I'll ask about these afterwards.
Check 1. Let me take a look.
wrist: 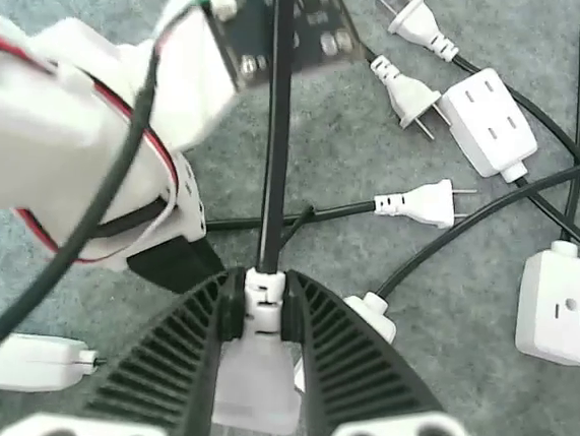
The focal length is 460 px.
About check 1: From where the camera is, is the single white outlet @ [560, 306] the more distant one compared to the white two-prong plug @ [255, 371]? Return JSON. {"answer": true}
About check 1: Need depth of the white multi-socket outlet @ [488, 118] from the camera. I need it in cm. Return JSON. {"answer_cm": 22.8}
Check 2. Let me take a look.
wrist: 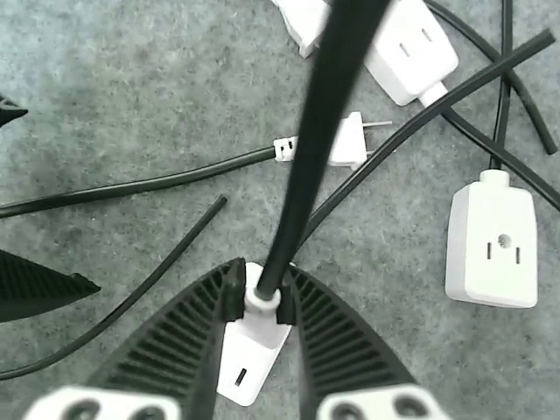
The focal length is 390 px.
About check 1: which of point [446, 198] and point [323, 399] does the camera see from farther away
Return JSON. {"answer": "point [446, 198]"}
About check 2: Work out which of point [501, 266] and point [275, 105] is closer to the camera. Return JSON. {"answer": "point [501, 266]"}
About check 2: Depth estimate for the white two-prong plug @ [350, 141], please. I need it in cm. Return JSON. {"answer_cm": 16.8}
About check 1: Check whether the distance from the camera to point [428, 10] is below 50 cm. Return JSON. {"answer": true}
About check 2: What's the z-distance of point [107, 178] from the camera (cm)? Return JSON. {"answer_cm": 17.3}
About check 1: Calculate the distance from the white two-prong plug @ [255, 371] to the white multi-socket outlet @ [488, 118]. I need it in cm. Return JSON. {"answer_cm": 17.4}
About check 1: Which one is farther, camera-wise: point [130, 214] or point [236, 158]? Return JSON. {"answer": "point [236, 158]"}
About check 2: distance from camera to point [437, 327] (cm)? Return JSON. {"answer_cm": 17.5}
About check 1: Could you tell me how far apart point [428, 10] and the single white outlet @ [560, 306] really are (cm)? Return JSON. {"answer_cm": 16.7}
